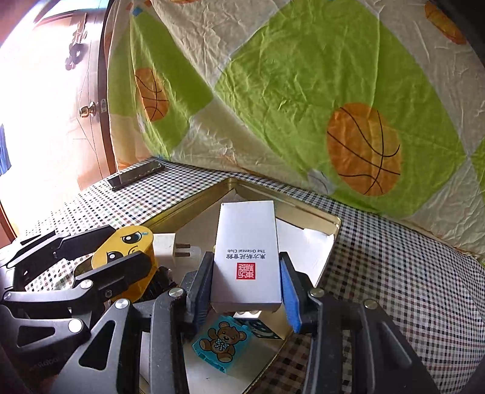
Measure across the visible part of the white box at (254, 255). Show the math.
Physical size ≈ 3.9 cm
Endpoints: (214, 257), (278, 255)
Size in pixels = √((278 - 214)² + (257 - 255)²) = 64 px
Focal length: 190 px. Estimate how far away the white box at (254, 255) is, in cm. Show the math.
Depth = focal length × physical size / size in pixels = 190 × 3.9 / 64 = 11.6 cm
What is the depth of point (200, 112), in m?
0.38
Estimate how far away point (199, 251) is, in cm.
19.9
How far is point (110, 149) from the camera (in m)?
0.55
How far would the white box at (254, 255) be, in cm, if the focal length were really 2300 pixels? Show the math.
Depth = focal length × physical size / size in pixels = 2300 × 3.9 / 64 = 140.2 cm
